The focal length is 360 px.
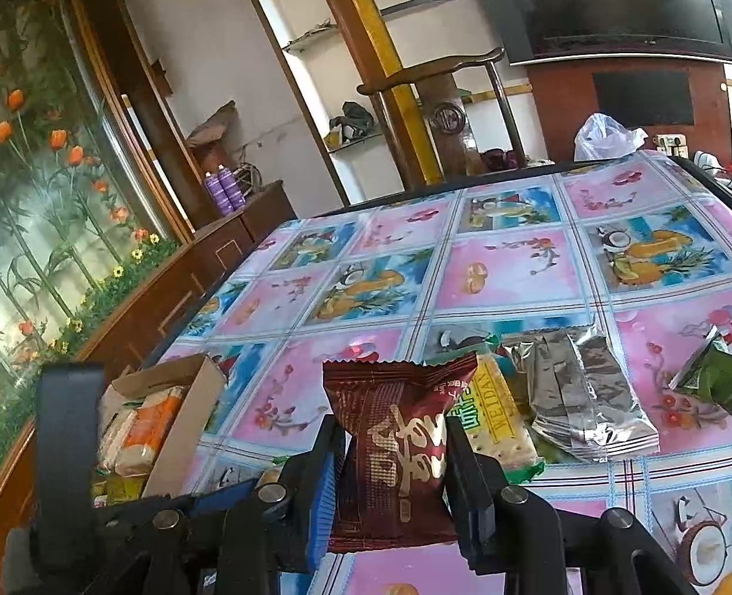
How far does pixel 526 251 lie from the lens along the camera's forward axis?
0.336 metres

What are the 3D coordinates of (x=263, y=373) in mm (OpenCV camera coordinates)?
(-102, 73, 338)

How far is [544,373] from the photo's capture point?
183 millimetres

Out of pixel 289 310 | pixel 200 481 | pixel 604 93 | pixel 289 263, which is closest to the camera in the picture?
pixel 200 481

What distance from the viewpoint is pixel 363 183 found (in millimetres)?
1615

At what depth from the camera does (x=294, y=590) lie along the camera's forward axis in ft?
0.484

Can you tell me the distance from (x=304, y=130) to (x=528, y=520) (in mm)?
1780

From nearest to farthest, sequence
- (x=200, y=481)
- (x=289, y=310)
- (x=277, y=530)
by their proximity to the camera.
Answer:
(x=277, y=530) < (x=200, y=481) < (x=289, y=310)

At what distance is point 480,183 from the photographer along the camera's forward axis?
54.5 cm

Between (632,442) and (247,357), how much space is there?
358mm

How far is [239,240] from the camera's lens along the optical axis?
4.964 feet

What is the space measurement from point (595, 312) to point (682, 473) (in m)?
0.143

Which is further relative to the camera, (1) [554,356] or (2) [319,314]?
(2) [319,314]

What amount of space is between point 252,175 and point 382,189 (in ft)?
2.229

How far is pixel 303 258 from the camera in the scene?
553 mm

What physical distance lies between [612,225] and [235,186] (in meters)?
1.527

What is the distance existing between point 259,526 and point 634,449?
17.7 cm

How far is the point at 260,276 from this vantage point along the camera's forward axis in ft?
1.815

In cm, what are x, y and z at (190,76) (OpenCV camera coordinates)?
(-95.5, -121.5, 150.4)

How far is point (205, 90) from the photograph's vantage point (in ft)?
5.078

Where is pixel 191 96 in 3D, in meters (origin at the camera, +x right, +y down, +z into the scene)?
(-0.959, -1.116, 1.578)

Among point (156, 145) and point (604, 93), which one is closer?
point (604, 93)

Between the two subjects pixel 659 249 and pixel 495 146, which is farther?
pixel 495 146
